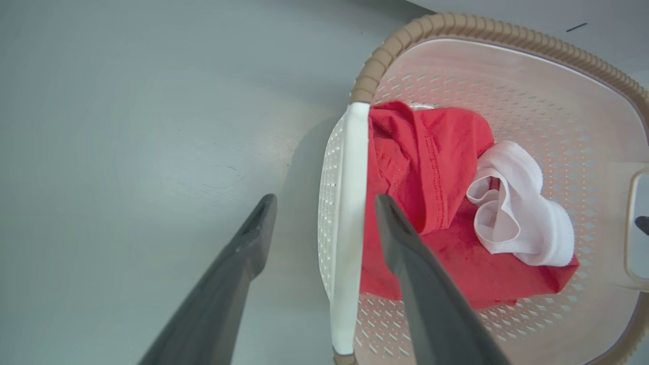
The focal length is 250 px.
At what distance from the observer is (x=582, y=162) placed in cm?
21.9

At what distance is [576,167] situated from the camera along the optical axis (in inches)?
8.64

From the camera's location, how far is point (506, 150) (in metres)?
0.192

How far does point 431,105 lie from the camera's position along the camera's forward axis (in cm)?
22.2

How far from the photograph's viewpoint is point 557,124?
21.8 cm

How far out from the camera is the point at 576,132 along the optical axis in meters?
0.215
